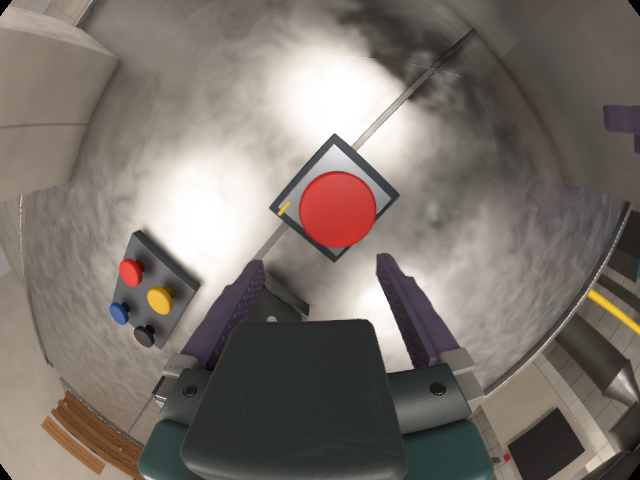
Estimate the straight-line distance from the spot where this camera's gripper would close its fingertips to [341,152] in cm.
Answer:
12.5

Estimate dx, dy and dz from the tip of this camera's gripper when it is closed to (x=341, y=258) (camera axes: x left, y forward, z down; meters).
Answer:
(-0.031, 0.167, 0.007)

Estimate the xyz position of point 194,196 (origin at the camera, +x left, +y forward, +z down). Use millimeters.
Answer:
(183, 306, -64)

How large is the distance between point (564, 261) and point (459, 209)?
14.94 inches

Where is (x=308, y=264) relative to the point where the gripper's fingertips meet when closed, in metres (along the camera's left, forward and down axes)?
(0.016, 0.170, 0.016)

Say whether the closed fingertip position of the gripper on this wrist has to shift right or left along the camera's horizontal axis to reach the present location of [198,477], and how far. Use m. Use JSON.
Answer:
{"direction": "left", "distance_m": 0.025}

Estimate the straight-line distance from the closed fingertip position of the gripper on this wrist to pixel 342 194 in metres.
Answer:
0.066

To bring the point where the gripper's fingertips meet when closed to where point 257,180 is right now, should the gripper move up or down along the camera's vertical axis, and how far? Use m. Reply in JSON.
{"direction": "up", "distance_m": 0.099}

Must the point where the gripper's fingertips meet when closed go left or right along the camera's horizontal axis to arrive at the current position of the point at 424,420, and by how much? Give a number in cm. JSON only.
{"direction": "right", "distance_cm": 2.4}

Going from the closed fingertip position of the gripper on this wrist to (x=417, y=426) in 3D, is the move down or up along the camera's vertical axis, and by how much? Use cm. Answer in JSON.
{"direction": "down", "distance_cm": 2.3}

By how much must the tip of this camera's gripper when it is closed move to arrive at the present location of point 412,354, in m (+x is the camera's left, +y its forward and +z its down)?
(-0.039, -0.081, 0.029)

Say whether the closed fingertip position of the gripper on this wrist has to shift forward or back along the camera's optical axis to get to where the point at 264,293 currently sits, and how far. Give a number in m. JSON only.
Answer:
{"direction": "forward", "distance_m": 0.139}

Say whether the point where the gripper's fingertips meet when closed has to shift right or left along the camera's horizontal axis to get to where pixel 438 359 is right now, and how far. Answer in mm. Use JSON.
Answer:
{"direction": "right", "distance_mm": 42}

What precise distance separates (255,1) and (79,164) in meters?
0.446

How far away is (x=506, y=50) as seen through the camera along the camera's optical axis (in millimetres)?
193

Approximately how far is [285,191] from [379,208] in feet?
0.336

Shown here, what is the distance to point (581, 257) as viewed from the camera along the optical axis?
333 mm

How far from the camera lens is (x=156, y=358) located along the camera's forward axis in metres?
0.430

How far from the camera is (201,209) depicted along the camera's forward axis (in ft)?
1.025

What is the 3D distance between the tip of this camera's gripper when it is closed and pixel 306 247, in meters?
0.163
